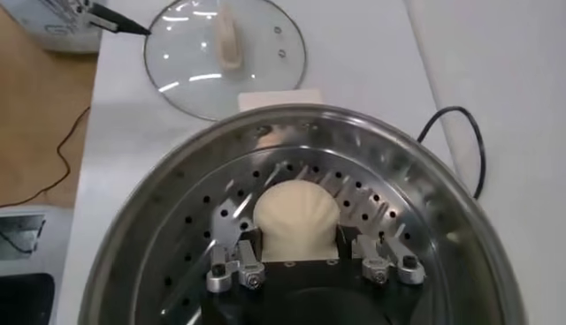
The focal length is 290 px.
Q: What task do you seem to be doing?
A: I seem to be putting a bun into a steamer or taking it out.
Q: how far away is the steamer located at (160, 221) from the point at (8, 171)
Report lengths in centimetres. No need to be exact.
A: 125 centimeters
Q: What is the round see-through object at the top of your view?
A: It is a clear lid with a handle.
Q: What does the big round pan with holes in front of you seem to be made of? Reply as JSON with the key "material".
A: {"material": "metal"}
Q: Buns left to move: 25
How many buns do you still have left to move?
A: I have 25 buns left to move.
